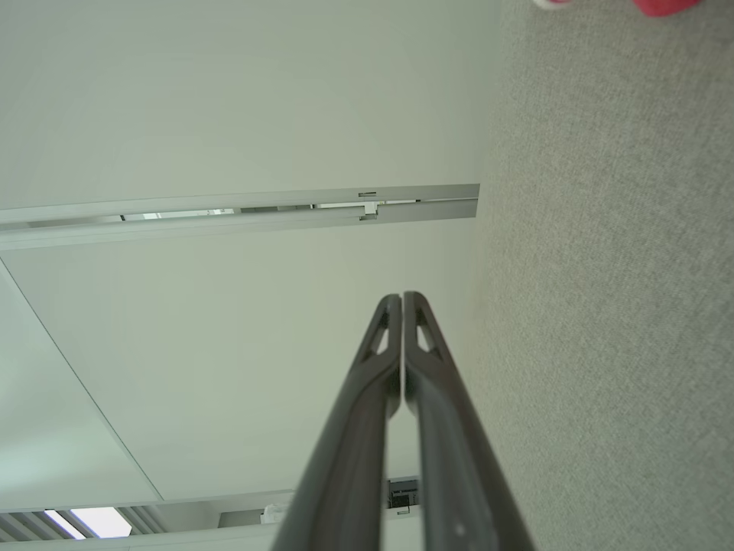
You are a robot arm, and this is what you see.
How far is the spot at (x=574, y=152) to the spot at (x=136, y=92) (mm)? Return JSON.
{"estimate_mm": 653}
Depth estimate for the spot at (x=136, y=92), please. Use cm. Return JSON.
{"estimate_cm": 60.4}
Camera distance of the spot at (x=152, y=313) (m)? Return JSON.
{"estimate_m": 0.804}
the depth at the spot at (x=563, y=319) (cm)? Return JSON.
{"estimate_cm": 25.1}
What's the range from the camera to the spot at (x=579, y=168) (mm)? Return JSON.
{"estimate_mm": 223}
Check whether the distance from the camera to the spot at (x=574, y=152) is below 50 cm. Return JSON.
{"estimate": true}
